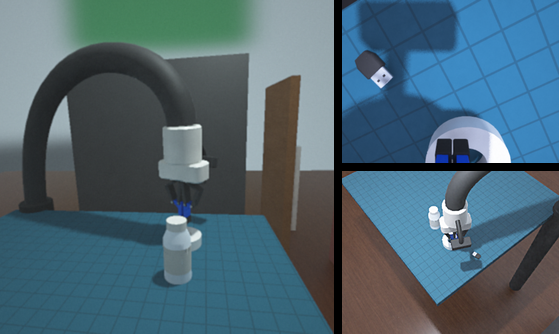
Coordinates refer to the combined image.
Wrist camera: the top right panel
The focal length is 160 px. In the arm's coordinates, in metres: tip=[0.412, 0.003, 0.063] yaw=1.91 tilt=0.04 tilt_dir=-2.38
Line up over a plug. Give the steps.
Plug: at (373, 68)
Going straight down, the gripper lands at: (452, 138)
Gap right in the image ≈ -0.063 m
Gap up in the image ≈ 0.053 m
Image right, in the arm's axes = (cos(yaw), sin(yaw)) = (cos(1.91), sin(1.91)) = (-0.333, 0.943)
Image up, in the arm's axes = (-sin(yaw), cos(yaw)) = (-0.943, -0.333)
Move = gap right × image right + gap up × image up = -0.063 × (-0.333, 0.943) + 0.053 × (-0.943, -0.333) = (-0.029, -0.077) m
Target = tip + move = (0.412, 0.003) + (-0.029, -0.077) = (0.383, -0.074) m
Distance to move = √((-0.029)² + (-0.077)²) = 0.082 m
Already lined up (within 0.02 m)? 0.082 ≥ 0.02, so no
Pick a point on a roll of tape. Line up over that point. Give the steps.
Roll of tape: at (476, 137)
Going straight down, the gripper lands at: (452, 138)
Gap right in the image ≈ 0.019 m
Gap up in the image ≈ 0.002 m
Image right, in the arm's axes = (cos(yaw), sin(yaw)) = (cos(1.91), sin(1.91)) = (-0.333, 0.943)
Image up, in the arm's axes = (-sin(yaw), cos(yaw)) = (-0.943, -0.333)
Move = gap right × image right + gap up × image up = 0.019 × (-0.333, 0.943) + 0.002 × (-0.943, -0.333) = (-0.008, 0.017) m
Target = tip + move = (0.412, 0.003) + (-0.008, 0.017) = (0.404, 0.020) m
Distance to move = √((-0.008)² + 0.017²) = 0.019 m
Already lined up (within 0.02 m)? 0.019 < 0.02, so yes
